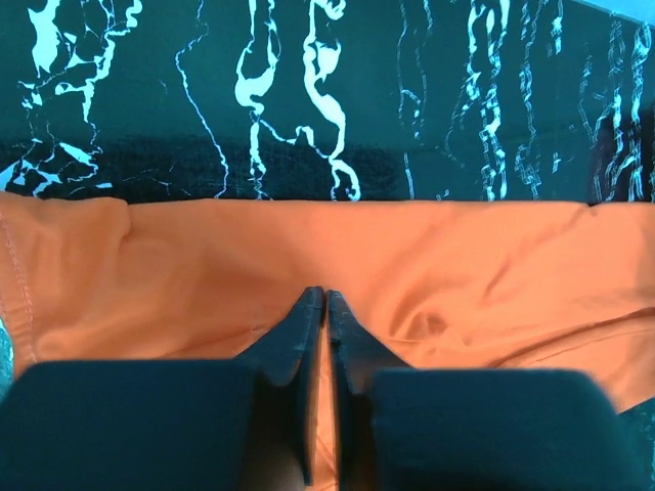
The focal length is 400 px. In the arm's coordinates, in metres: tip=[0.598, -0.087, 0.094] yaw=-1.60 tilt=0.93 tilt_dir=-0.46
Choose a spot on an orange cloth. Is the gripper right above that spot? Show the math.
Orange cloth: pixel (530, 285)
Where the gripper would land: (257, 278)
Offset right in the image ≈ 0.230 m
Offset up in the image ≈ -0.017 m
Image right, in the arm's axes = (cos(yaw), sin(yaw)) = (cos(-1.60), sin(-1.60)) = (-0.029, -1.000)
Image up, in the arm's axes = (-sin(yaw), cos(yaw)) = (1.000, -0.029)
Move = offset right × image right + offset up × image up = 0.230 × (-0.029, -1.000) + (-0.017) × (1.000, -0.029) = (-0.024, -0.230) m
Target = tip + move = (0.598, -0.087) + (-0.024, -0.230) = (0.574, -0.317) m
Length of the move = √((-0.024)² + (-0.230)²) = 0.231 m
Lined up (within 0.02 m)? 0.231 ≥ 0.02, so no
